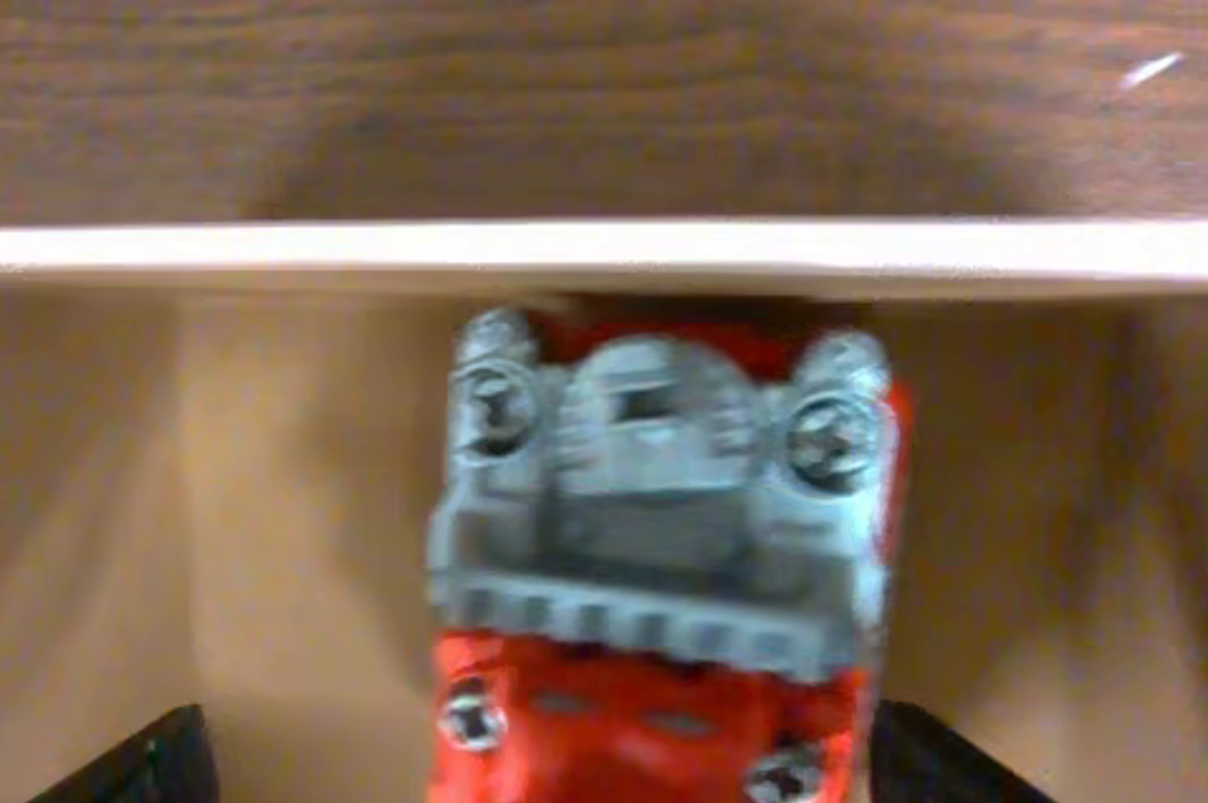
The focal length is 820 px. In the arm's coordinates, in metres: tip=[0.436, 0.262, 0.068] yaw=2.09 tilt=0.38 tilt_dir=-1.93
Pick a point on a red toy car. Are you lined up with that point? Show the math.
Red toy car: at (658, 630)
Going straight down, the gripper lands at: (546, 702)
Offset right in the picture ≈ 0.015 m
Offset up in the picture ≈ 0.012 m
Picture right, in the arm's axes = (cos(yaw), sin(yaw)) = (cos(2.09), sin(2.09)) = (-0.496, 0.868)
Picture up, in the arm's axes = (-sin(yaw), cos(yaw)) = (-0.868, -0.496)
Move = offset right × picture right + offset up × picture up = 0.015 × (-0.496, 0.868) + 0.012 × (-0.868, -0.496) = (-0.018, 0.007) m
Target = tip + move = (0.436, 0.262) + (-0.018, 0.007) = (0.418, 0.269) m
Length of the move = √((-0.018)² + 0.007²) = 0.019 m
Lined up (within 0.02 m)? 0.019 < 0.02, so yes
